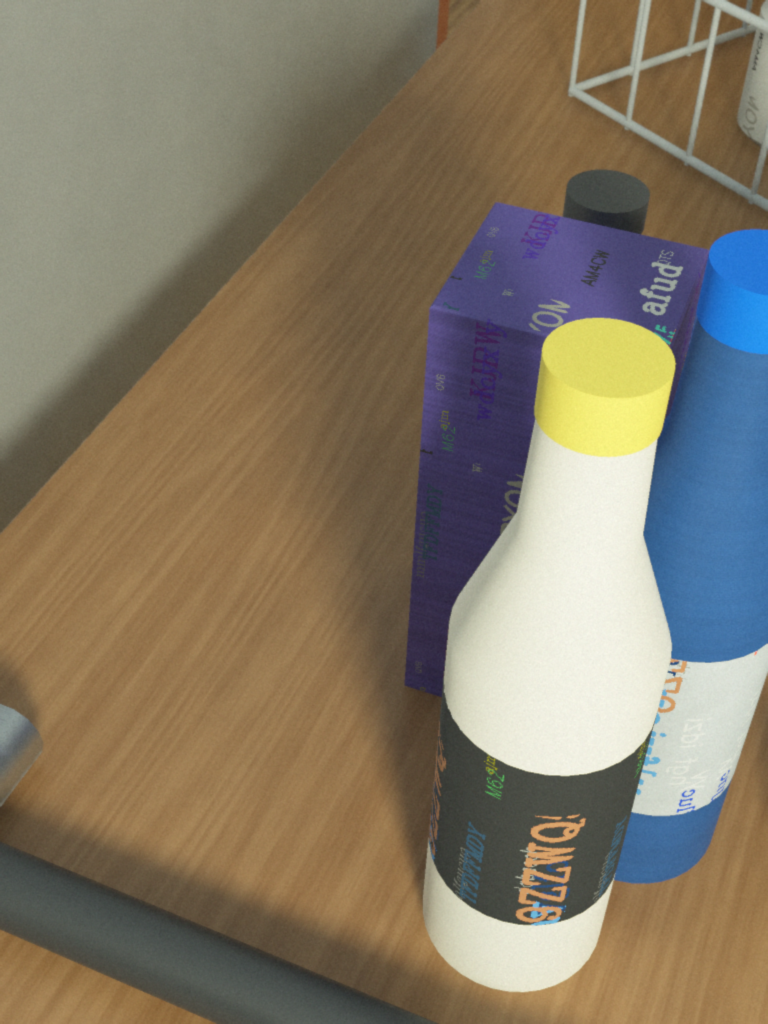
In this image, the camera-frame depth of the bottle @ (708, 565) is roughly 0.391m.
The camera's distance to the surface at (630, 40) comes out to 0.971m.
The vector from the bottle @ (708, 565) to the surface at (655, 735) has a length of 0.070m.
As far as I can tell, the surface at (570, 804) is 0.391m from the camera.
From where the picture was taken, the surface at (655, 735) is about 0.436m away.
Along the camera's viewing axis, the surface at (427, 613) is 0.518m out.
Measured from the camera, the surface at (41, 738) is 0.508m away.
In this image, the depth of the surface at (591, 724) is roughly 0.367m.
